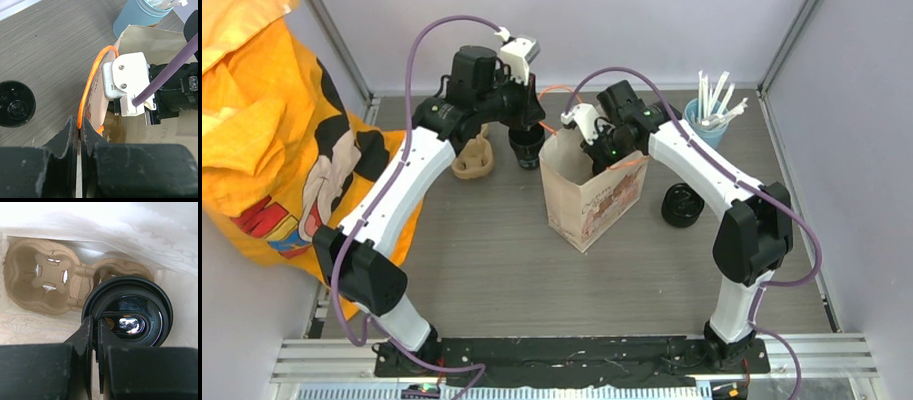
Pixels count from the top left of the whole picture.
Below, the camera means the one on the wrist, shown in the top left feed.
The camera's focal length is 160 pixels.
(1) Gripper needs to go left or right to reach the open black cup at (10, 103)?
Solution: left
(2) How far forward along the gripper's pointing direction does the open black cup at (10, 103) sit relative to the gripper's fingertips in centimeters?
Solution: 15.6 centimeters
